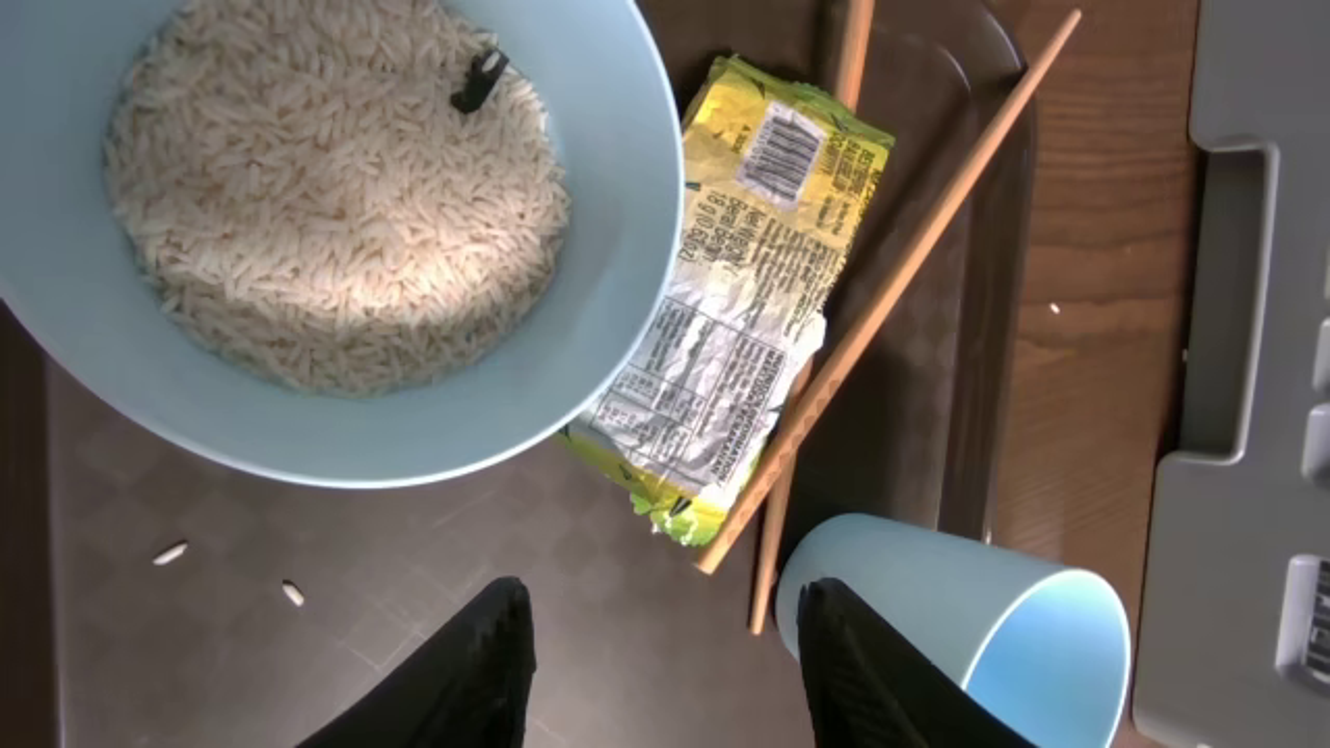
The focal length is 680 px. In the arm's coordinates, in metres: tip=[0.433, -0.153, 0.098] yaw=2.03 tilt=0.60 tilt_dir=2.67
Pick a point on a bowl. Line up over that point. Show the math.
Bowl: at (418, 435)
Where the gripper would land: (485, 459)
Error right in the image ≈ -0.022 m
Error up in the image ≈ 0.015 m
Image right, in the arm's axes = (cos(yaw), sin(yaw)) = (cos(2.03), sin(2.03)) = (-0.443, 0.896)
Image up, in the arm's axes = (-sin(yaw), cos(yaw)) = (-0.896, -0.443)
Move = error right × image right + error up × image up = -0.022 × (-0.443, 0.896) + 0.015 × (-0.896, -0.443) = (-0.004, -0.026) m
Goal = tip + move = (0.433, -0.153) + (-0.004, -0.026) = (0.429, -0.179) m
Length of the move = √((-0.004)² + (-0.026)²) = 0.026 m
Already lined up (within 0.02 m)? 0.026 ≥ 0.02, so no
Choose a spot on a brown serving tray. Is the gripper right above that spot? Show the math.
Brown serving tray: at (898, 453)
Where the gripper would land: (485, 459)
Error right in the image ≈ 0.156 m
Error up in the image ≈ -0.015 m
Image right, in the arm's axes = (cos(yaw), sin(yaw)) = (cos(2.03), sin(2.03)) = (-0.443, 0.896)
Image up, in the arm's axes = (-sin(yaw), cos(yaw)) = (-0.896, -0.443)
Move = error right × image right + error up × image up = 0.156 × (-0.443, 0.896) + (-0.015) × (-0.896, -0.443) = (-0.056, 0.146) m
Goal = tip + move = (0.433, -0.153) + (-0.056, 0.146) = (0.377, -0.007) m
Length of the move = √((-0.056)² + 0.146²) = 0.156 m
Lined up (within 0.02 m)? 0.156 ≥ 0.02, so no
